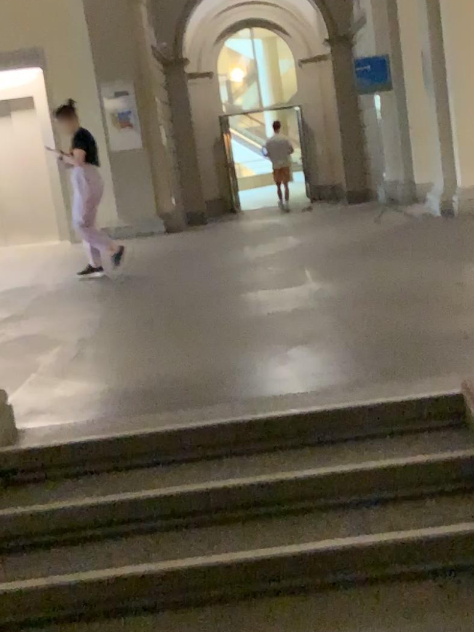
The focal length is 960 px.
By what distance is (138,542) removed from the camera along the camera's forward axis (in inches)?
132

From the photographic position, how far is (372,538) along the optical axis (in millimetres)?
3116

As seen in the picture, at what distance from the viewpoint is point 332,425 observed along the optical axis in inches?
147

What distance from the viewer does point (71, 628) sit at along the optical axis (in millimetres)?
3094

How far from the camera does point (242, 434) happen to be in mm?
3686

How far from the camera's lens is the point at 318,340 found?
4825 mm

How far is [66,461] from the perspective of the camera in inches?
147

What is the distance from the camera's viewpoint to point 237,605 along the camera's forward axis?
10.1 ft
